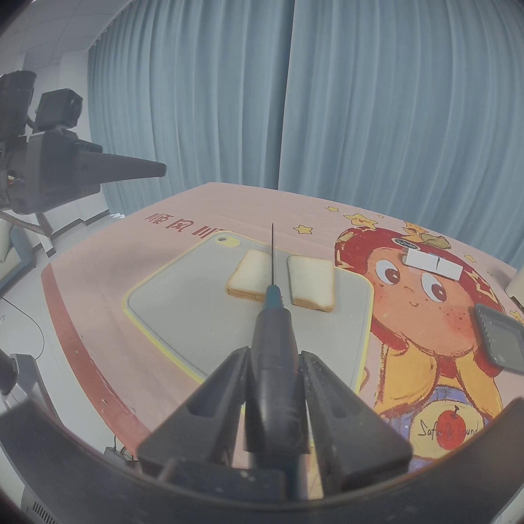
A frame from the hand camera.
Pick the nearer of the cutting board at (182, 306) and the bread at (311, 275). cutting board
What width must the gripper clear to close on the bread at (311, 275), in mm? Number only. 52
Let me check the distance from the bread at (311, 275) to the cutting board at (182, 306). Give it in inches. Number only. 5.9
